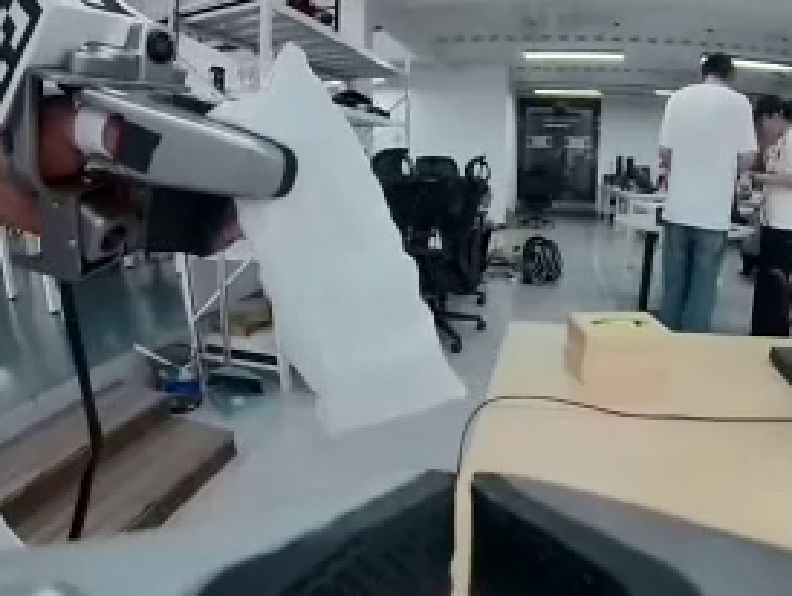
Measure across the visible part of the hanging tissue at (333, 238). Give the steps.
Physical size ≈ 6.2 cm
Edges: (259, 268), (388, 217)
Apparent size = √((388 - 259)² + (268 - 217)²) = 139 px
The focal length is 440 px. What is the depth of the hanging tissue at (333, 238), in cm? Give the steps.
Depth = focal length × physical size / apparent size = 440 × 6.2 / 139 = 19.6 cm
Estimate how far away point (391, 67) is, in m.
3.140
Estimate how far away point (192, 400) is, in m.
1.833
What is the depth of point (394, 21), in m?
4.399
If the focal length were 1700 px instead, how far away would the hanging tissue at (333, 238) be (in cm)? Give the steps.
Depth = focal length × physical size / apparent size = 1700 × 6.2 / 139 = 75.8 cm
